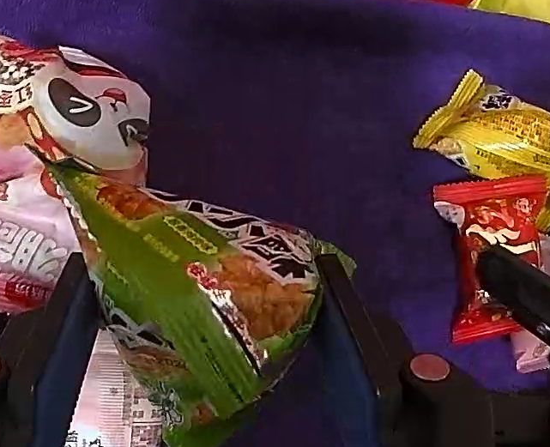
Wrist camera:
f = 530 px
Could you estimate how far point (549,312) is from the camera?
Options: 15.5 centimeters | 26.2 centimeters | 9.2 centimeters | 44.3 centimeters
15.5 centimeters
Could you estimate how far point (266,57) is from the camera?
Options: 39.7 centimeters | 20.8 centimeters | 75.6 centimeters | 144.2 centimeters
20.8 centimeters
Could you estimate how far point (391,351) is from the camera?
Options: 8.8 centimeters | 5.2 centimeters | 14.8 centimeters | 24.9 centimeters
8.8 centimeters
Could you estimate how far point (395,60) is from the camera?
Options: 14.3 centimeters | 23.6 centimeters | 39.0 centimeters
23.6 centimeters
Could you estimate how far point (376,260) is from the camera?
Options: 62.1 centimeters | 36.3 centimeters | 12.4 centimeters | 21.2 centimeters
21.2 centimeters
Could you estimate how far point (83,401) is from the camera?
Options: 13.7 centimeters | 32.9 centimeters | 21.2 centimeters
13.7 centimeters
